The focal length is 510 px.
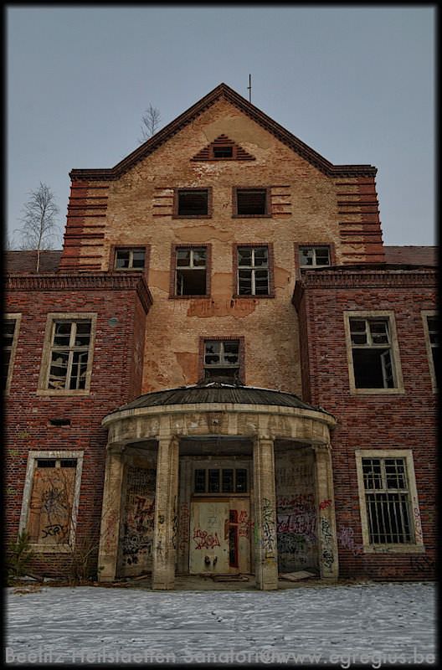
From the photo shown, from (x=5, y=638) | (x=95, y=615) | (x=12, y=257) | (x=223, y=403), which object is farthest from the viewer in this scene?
(x=12, y=257)

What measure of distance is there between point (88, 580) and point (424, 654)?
31.0ft

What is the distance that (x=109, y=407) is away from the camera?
14789 mm

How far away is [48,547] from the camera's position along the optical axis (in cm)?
1347

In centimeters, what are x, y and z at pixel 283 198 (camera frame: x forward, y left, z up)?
(2014, -245, 534)

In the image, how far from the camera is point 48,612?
8695 mm

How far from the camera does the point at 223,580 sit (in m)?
13.7

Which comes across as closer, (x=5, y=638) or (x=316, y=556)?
(x=5, y=638)

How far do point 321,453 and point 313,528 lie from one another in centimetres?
265

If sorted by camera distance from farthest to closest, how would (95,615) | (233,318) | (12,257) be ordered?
(12,257) > (233,318) > (95,615)

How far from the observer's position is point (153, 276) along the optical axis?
61.7 ft

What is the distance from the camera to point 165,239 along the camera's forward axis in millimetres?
19516

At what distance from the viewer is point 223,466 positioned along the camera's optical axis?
16.2 meters

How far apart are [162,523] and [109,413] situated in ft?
12.6

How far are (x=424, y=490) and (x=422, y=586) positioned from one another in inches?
98.1

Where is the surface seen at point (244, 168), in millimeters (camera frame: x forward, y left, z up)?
(20797, -932, 6730)

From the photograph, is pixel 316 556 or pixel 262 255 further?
pixel 262 255

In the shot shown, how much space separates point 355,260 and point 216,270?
5.19m

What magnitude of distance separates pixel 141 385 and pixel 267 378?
4.22 m

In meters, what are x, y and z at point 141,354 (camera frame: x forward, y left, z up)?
(17.19, 2.68, -0.66)

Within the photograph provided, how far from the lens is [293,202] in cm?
2005

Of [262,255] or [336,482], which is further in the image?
[262,255]

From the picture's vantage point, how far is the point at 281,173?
814 inches
